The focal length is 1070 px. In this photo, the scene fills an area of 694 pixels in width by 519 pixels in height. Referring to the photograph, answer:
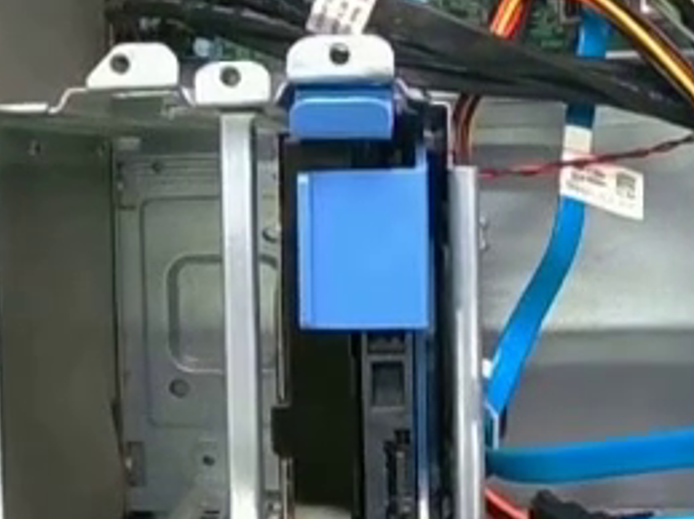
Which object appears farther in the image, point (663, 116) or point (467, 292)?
point (663, 116)

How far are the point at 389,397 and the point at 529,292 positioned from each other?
9.2 cm

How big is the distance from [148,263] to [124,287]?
0.035ft

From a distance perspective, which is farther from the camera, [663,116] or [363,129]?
[663,116]

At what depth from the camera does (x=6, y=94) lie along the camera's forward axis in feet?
0.583

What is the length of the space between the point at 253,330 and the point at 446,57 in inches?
3.87

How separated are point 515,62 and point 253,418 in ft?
0.376

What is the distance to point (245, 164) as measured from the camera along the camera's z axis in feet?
0.580

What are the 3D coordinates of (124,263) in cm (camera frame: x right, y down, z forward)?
(-7.0, 0.1, 33.4)

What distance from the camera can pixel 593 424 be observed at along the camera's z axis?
1.102ft

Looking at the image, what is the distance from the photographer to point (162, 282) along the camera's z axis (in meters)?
0.334

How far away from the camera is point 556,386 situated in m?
0.336

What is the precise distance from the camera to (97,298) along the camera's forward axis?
31.0cm

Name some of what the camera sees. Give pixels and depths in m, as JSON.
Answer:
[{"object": "disk", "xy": [365, 236], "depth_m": 0.174}]

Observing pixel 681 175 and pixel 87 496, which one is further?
pixel 681 175

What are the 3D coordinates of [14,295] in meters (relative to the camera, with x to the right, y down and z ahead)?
(-0.074, 0.008, 0.238)

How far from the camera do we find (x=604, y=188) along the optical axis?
0.875 ft

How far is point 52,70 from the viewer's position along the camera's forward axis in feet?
0.812
